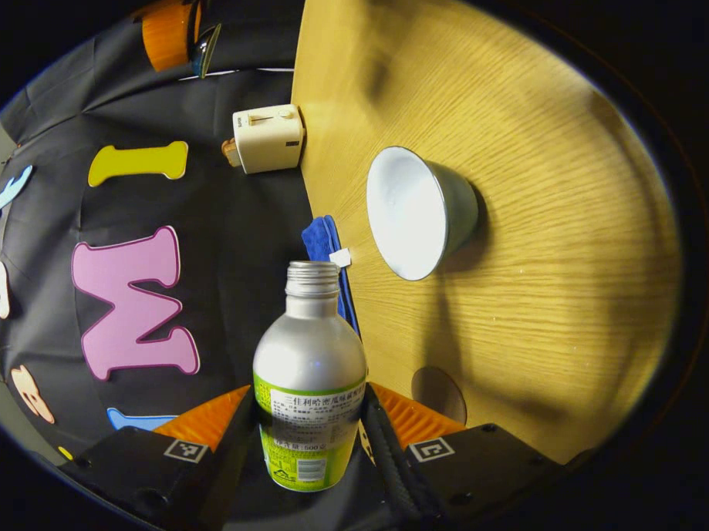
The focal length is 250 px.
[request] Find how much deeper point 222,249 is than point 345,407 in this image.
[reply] approx. 35.5 cm
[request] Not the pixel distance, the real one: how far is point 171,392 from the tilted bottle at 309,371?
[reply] approx. 48.5 cm
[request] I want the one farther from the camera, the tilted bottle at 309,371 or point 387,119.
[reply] point 387,119
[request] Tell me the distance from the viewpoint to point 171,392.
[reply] approx. 33.6 cm
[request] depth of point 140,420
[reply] approx. 27.1 cm
